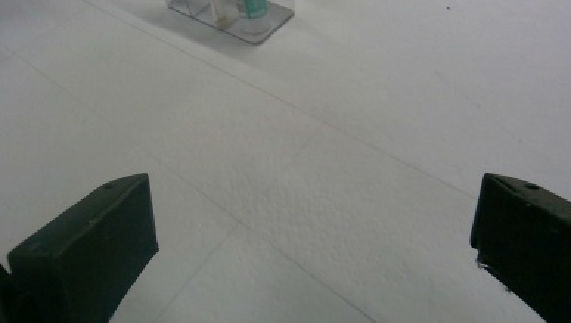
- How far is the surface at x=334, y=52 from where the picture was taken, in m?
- 0.271 m.
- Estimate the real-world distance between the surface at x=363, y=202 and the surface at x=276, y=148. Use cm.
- It comes to 7.0 cm.
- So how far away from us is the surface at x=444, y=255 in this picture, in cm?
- Roughly 17.7 cm from the viewpoint.
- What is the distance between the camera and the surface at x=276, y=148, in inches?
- 8.8 in from the camera.
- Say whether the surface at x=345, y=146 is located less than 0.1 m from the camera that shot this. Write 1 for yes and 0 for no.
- 0
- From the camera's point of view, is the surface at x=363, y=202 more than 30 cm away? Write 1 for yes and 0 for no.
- 0
